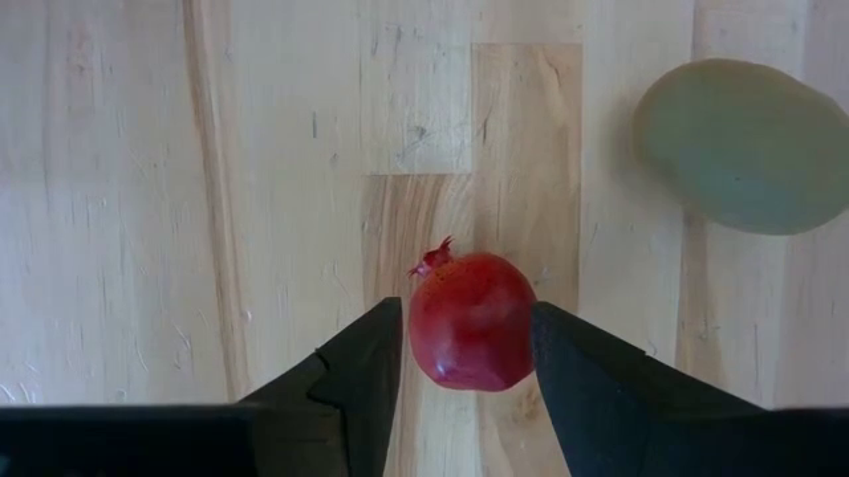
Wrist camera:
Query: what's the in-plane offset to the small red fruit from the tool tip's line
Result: Needs 3 millimetres right and 12 millimetres down to point at the small red fruit.
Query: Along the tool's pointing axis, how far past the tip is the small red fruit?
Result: 18 millimetres ahead.
